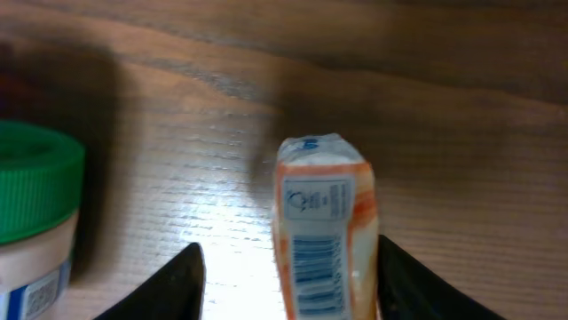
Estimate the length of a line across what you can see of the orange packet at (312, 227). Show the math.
True size ≈ 2.8 cm
Endpoints: (272, 227), (377, 227)
Apparent size = 377 - 272 = 105 px
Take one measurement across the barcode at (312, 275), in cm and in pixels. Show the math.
True size ≈ 1.3 cm
Endpoints: (293, 276), (342, 274)
Apparent size = √((342 - 293)² + (276 - 274)²) = 49 px
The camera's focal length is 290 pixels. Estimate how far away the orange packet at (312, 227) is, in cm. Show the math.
Distance from the camera = focal length × true size / apparent size = 290 × 2.8 / 105 = 7.7 cm
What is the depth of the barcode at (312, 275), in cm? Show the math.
Distance from the camera = focal length × true size / apparent size = 290 × 1.3 / 49 = 7.7 cm
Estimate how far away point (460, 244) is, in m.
0.129
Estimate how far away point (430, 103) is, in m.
0.118
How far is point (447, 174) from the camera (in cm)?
12.3
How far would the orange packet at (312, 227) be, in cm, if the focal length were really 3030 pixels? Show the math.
Distance from the camera = focal length × true size / apparent size = 3030 × 2.8 / 105 = 80.8 cm
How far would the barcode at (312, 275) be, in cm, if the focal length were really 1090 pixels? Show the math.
Distance from the camera = focal length × true size / apparent size = 1090 × 1.3 / 49 = 28.9 cm
